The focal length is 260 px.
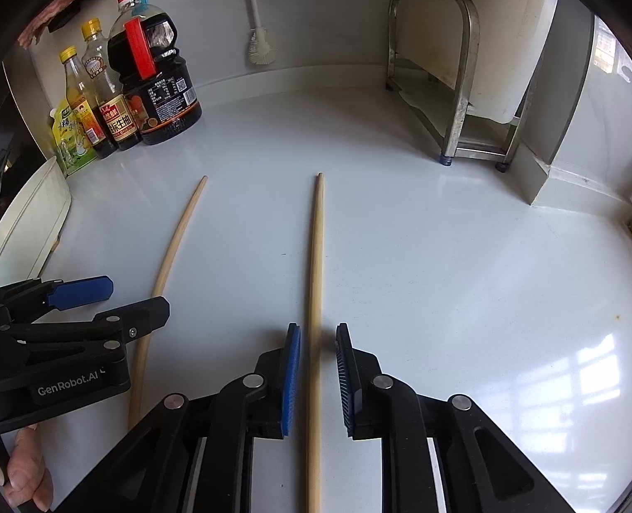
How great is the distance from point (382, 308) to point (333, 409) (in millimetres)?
60

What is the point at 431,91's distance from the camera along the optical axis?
0.27m

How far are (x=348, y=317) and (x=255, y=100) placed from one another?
35.1 cm

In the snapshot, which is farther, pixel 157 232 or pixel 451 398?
pixel 157 232

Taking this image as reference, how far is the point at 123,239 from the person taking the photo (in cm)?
18.5

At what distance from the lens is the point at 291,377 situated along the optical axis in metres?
0.08

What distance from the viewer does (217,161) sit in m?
0.23

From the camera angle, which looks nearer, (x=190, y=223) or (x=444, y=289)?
(x=444, y=289)

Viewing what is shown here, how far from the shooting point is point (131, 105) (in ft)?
0.77

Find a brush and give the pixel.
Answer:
(260, 46)

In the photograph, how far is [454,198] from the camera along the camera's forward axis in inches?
7.03

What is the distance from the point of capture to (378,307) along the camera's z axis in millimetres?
134

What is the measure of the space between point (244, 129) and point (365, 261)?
0.22 meters

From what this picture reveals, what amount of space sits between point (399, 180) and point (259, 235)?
11.7cm

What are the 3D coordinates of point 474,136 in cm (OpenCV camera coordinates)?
(15.4, -12.1, 19.5)

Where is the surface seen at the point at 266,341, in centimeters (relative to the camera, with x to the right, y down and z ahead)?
(-2.7, 4.5, 12.8)

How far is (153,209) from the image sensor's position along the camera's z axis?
0.20 metres

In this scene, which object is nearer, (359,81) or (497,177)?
(497,177)

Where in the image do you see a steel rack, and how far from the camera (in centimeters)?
(457,96), 14.9 centimeters
